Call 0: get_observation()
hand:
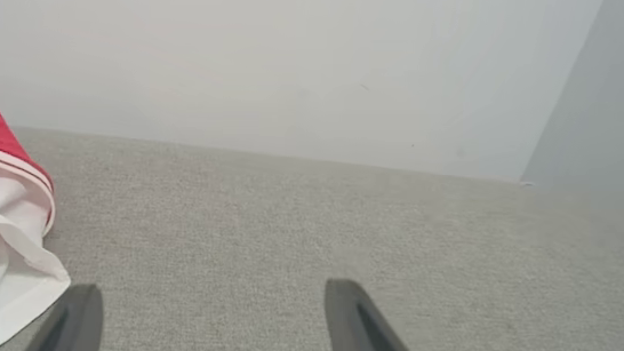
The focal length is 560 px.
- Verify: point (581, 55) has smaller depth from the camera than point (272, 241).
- No
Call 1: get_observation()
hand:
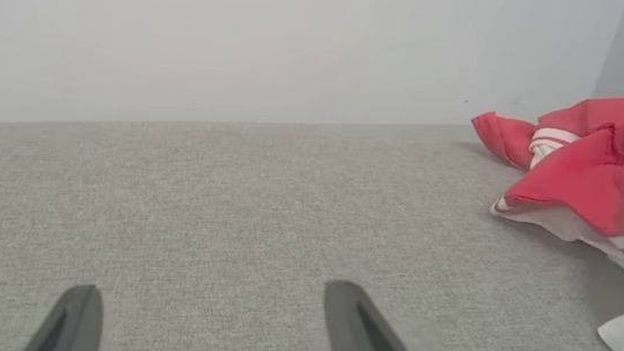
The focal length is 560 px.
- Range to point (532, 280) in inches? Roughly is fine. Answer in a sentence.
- Measured from the camera, point (532, 280) is 12 in away.
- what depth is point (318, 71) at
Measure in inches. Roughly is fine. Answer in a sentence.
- Point (318, 71) sits 28 in from the camera.
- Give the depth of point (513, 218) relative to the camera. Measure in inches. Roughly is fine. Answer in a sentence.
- From the lens, point (513, 218) is about 14 in away.
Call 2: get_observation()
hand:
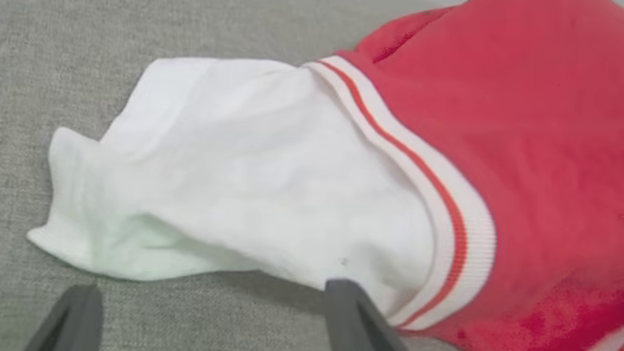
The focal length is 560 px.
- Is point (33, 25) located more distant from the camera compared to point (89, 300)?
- Yes
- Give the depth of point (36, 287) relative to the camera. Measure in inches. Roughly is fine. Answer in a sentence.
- Looking through the camera, point (36, 287) is about 6 in away.
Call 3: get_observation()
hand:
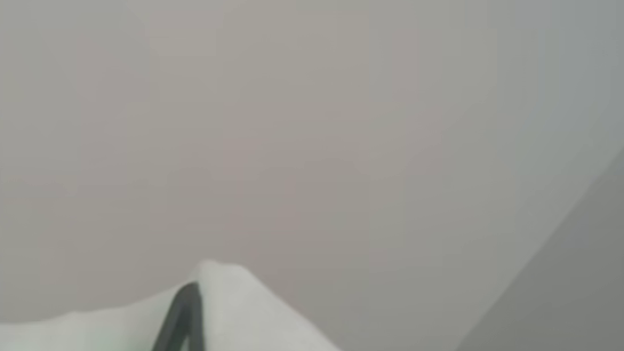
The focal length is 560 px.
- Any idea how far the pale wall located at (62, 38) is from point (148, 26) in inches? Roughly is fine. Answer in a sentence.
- The distance separating the pale wall located at (62, 38) and point (148, 26) is roughly 2 in.
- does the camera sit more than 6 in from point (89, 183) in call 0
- Yes
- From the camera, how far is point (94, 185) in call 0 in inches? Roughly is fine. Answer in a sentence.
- The estimated depth of point (94, 185) in call 0 from the camera is 14 in.
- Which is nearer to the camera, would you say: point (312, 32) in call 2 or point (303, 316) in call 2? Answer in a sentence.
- From the camera's viewpoint, the closer of point (312, 32) in call 2 and point (303, 316) in call 2 is point (303, 316) in call 2.
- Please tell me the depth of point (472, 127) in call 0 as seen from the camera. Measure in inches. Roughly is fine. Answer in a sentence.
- Looking through the camera, point (472, 127) in call 0 is about 31 in away.
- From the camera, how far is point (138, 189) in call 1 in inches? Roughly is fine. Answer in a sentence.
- From where the picture was taken, point (138, 189) in call 1 is about 14 in away.
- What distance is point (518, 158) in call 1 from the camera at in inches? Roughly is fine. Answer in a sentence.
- The distance from the camera to point (518, 158) in call 1 comes out to 17 in.
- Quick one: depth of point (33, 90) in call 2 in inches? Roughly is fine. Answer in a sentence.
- Measured from the camera, point (33, 90) in call 2 is 8 in away.
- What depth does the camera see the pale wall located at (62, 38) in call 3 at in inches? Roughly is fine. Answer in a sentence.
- The distance between the lens and the pale wall located at (62, 38) in call 3 is 12 in.
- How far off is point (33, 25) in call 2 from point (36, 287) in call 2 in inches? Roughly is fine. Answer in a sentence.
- A straight line from point (36, 287) in call 2 to point (33, 25) in call 2 would be 5 in long.
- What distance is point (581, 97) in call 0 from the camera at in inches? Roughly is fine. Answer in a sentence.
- The camera is separated from point (581, 97) in call 0 by 30 in.
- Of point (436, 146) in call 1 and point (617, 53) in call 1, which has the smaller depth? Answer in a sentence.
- Of point (617, 53) in call 1 and point (436, 146) in call 1, the one nearer the lens is point (436, 146) in call 1.
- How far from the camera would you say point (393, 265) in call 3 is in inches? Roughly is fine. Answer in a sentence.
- Point (393, 265) in call 3 lies at roughly 19 in from the camera.
